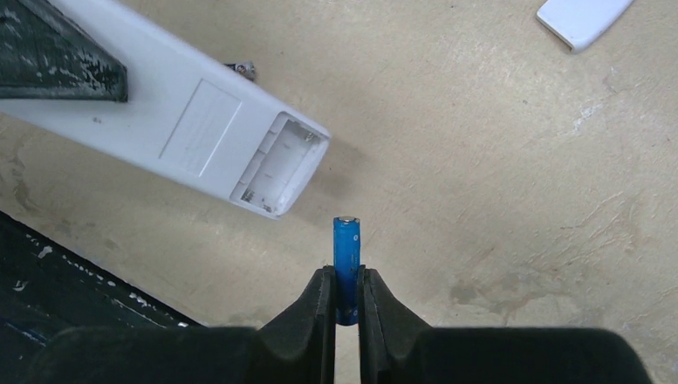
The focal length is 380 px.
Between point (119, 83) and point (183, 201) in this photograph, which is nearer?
point (119, 83)

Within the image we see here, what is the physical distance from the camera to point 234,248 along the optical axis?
25.2cm

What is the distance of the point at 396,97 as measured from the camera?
234mm

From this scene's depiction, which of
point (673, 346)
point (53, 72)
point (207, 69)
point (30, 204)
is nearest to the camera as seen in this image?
point (53, 72)

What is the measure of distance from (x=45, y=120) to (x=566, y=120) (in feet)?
0.83

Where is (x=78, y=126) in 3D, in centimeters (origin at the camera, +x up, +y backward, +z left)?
(2.4, -14.3, 9.6)

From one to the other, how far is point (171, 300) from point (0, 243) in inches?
5.11

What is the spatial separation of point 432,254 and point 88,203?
235 mm

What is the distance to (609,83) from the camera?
0.712 ft

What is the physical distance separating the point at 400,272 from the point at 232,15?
19.5 cm

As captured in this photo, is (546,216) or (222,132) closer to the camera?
(222,132)

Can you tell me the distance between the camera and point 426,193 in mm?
234

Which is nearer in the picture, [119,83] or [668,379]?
[119,83]

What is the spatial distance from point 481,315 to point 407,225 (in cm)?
7.3

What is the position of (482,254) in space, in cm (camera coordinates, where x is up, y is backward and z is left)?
(-3.9, -23.1, -8.9)

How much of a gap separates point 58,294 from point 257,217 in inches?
6.11

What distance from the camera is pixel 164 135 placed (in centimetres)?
15.5

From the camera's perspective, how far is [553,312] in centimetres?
22.6

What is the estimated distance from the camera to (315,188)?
24.3cm

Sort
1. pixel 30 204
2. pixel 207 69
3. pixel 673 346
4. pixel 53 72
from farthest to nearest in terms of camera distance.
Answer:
1. pixel 30 204
2. pixel 673 346
3. pixel 207 69
4. pixel 53 72

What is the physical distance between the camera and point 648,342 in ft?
0.72

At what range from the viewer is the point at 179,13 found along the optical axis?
0.824 feet

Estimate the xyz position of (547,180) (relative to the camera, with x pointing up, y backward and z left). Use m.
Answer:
(0.007, -0.224, -0.126)
